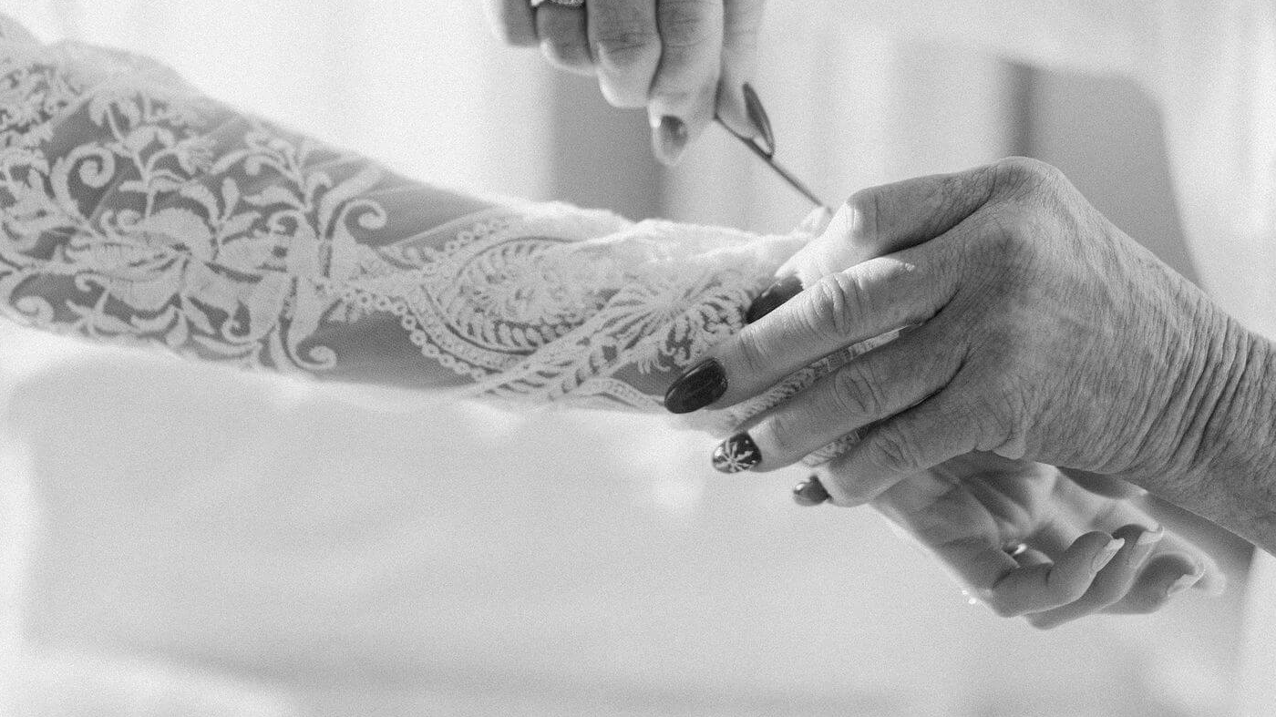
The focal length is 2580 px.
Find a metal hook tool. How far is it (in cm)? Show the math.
Position in the image: (767, 144)
Endpoints: (739, 90), (818, 207)
Size in the image = sqrt((818 - 739)^2 + (207 - 90)^2) = 141 px
True size: about 4.0 cm
Distance from the camera = focal length * true size / size in the image = 2580 * 4.0 / 141 = 73.2 cm
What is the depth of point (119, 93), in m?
0.663
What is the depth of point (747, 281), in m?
0.675
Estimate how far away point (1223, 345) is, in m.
0.624
